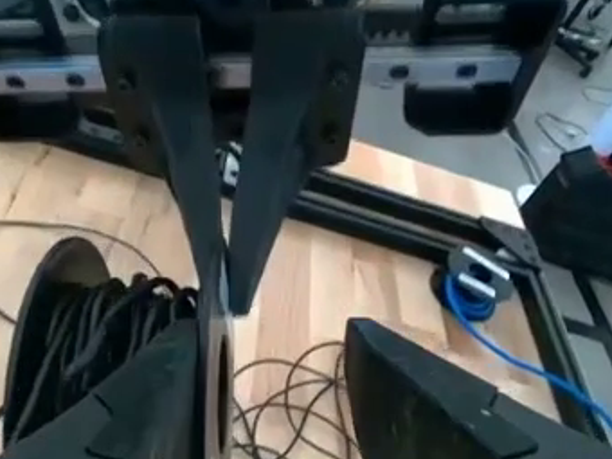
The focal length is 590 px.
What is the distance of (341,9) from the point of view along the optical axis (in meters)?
0.16

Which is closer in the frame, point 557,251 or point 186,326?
point 186,326

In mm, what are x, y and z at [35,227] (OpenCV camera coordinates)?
(-224, -2, 453)

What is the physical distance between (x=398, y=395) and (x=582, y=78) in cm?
422.1

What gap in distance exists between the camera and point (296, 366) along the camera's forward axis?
452 millimetres

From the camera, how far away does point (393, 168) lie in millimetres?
719

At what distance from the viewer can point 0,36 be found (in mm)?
176

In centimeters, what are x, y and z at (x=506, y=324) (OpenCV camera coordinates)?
(18.7, 9.2, 58.2)

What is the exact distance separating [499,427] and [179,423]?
4.3cm

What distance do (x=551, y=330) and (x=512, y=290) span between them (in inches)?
2.11

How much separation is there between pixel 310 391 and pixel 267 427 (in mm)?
50

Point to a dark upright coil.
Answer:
(74, 337)

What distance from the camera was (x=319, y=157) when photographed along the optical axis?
197 millimetres

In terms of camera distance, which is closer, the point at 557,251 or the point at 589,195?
the point at 589,195

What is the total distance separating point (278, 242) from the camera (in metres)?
0.55

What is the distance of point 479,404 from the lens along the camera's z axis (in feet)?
0.24

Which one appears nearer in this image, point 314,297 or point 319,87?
point 319,87

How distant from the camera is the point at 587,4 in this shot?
14.071ft
